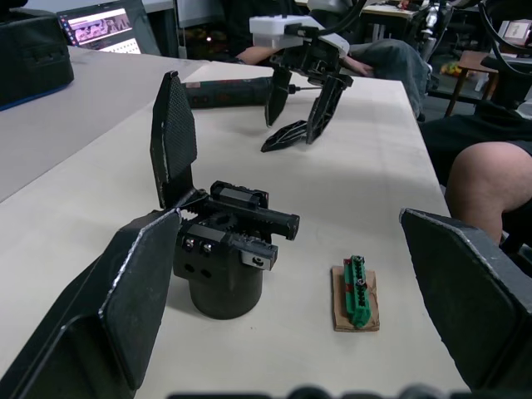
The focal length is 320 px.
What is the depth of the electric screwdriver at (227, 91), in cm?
44.3
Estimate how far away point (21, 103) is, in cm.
48.3
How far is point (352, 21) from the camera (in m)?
0.320
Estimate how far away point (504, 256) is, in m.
0.068
